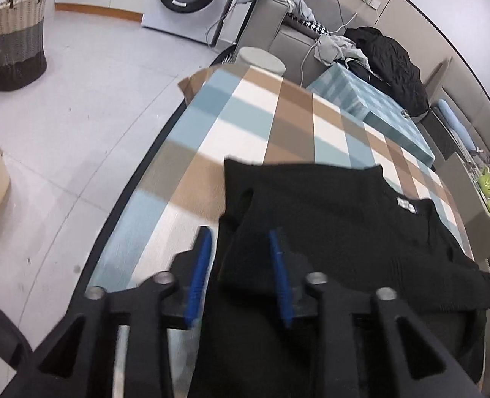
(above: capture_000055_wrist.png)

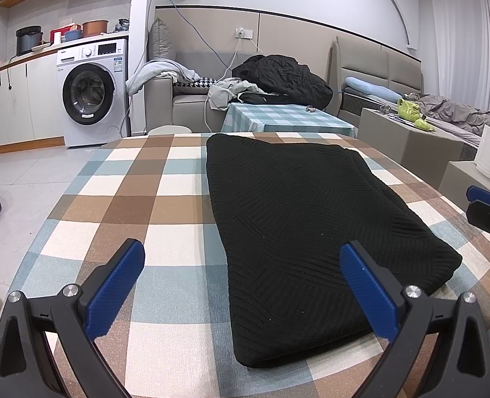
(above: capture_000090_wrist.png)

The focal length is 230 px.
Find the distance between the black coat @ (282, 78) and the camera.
Estimated at 1718 mm.
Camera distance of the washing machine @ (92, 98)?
Estimated at 1559 mm.
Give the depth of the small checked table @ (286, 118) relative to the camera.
Around 1213 mm.
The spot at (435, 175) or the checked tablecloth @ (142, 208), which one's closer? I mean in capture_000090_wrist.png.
The checked tablecloth @ (142, 208), I think.
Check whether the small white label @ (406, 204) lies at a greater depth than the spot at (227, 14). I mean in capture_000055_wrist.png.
nope
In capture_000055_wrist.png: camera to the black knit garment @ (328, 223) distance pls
It's roughly 201 mm from the lens.
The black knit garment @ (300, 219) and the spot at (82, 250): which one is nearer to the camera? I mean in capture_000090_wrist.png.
That's the spot at (82, 250).
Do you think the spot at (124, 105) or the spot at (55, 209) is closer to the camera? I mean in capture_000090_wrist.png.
The spot at (55, 209), it seems.
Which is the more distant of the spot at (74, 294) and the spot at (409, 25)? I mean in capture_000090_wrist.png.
I think the spot at (409, 25).
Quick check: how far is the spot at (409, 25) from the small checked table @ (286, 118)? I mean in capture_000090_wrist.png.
It comes to 3899 mm.
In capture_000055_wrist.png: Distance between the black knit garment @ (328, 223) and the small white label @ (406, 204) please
About 223 mm apart.
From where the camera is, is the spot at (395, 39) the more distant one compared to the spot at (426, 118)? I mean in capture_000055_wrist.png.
nope
